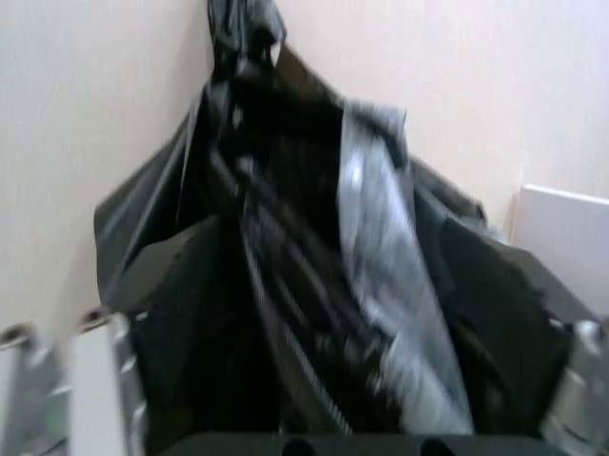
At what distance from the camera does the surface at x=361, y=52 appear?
Measured from the camera, the surface at x=361, y=52 is 38.8 centimetres away.
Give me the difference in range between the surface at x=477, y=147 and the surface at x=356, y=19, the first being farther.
Compared with the surface at x=356, y=19, the surface at x=477, y=147 is farther from the lens by 19.8 centimetres.
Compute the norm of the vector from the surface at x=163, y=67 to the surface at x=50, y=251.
Between the surface at x=163, y=67 and the surface at x=50, y=251, the distance is 14.7 centimetres.
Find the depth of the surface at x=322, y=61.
The surface at x=322, y=61 has a depth from the camera of 35.9 centimetres.
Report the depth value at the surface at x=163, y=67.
Measured from the camera, the surface at x=163, y=67 is 27.0 centimetres away.
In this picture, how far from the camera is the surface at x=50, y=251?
The z-distance from the camera to the surface at x=50, y=251 is 24.7 centimetres.
